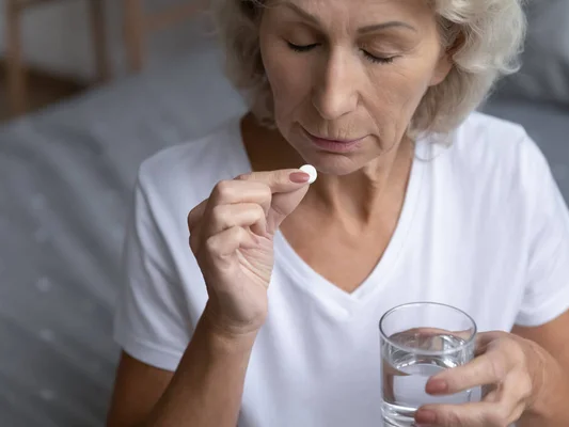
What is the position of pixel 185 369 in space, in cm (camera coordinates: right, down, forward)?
(-11, 17, 98)

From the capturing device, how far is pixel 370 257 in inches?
46.1

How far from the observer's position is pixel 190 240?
90 centimetres

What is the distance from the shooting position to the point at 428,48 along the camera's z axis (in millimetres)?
977

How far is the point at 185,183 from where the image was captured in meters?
1.15

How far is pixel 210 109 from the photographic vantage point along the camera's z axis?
2.19 m

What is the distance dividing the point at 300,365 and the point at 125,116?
1.13m

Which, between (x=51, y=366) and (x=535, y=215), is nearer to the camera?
(x=535, y=215)

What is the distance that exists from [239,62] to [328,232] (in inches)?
10.1

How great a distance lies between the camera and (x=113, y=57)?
12.5 ft

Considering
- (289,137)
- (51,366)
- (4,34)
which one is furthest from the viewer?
(4,34)

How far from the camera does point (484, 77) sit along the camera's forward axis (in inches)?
44.5

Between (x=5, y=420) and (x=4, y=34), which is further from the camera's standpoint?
(x=4, y=34)

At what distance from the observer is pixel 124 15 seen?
11.4 ft

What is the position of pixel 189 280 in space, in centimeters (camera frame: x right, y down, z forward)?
(-12, 8, 111)

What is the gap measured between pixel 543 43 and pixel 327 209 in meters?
1.14

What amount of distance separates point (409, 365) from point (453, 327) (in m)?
0.10

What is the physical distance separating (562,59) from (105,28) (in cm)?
226

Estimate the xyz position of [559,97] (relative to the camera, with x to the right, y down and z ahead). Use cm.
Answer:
(67, -28, 213)

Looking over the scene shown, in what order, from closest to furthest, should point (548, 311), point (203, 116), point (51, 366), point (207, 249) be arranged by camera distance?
point (207, 249), point (548, 311), point (51, 366), point (203, 116)

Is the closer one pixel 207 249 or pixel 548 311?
pixel 207 249

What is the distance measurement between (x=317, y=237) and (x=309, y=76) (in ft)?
0.92

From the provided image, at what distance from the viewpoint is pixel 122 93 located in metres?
2.19
